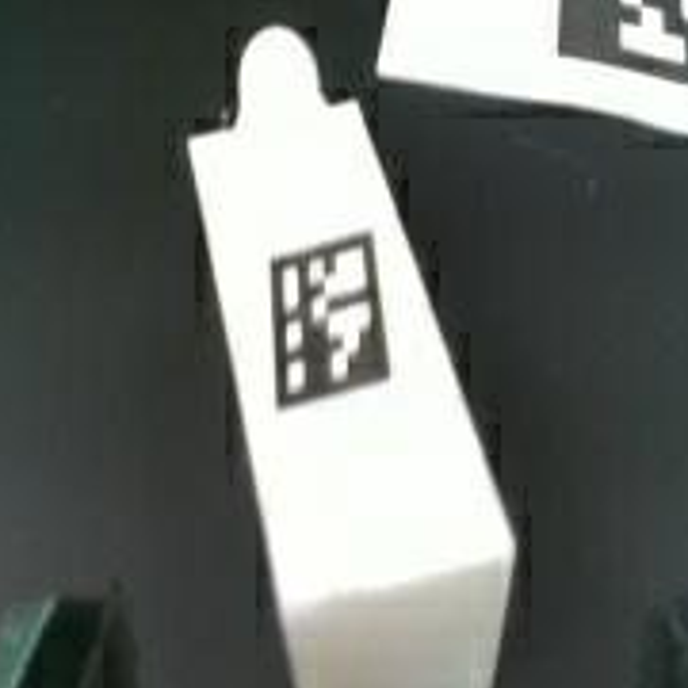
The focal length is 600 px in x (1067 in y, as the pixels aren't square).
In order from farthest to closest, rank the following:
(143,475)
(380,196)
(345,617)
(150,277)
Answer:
1. (150,277)
2. (143,475)
3. (380,196)
4. (345,617)

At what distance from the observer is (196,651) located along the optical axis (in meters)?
0.123

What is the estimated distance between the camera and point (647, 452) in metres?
0.131

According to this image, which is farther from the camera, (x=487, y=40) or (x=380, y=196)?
(x=487, y=40)

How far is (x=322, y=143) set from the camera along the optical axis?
0.408 feet

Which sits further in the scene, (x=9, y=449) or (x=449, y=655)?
(x=9, y=449)

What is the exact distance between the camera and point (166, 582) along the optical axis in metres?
0.129

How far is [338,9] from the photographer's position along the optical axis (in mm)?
192

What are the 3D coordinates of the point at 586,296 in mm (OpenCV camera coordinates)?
(59, -7, 146)

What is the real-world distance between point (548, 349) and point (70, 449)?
11.3 cm

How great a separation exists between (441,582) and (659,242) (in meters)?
0.095

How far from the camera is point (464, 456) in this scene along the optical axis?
9.5cm

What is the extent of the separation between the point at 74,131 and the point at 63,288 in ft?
0.115

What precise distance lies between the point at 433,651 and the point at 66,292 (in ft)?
0.366

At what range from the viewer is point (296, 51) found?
0.491 ft

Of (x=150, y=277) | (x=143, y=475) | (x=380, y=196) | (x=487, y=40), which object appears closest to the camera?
(x=380, y=196)

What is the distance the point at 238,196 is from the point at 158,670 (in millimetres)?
56

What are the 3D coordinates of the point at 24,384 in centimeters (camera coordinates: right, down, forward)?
(-7.8, 0.5, 15.0)

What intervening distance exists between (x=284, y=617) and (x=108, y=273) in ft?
0.311

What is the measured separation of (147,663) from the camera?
0.123m

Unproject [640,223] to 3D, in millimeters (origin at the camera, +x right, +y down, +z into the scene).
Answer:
(75, -17, 153)

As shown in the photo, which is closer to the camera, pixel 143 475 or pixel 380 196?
pixel 380 196

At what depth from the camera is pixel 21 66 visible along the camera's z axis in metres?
0.194
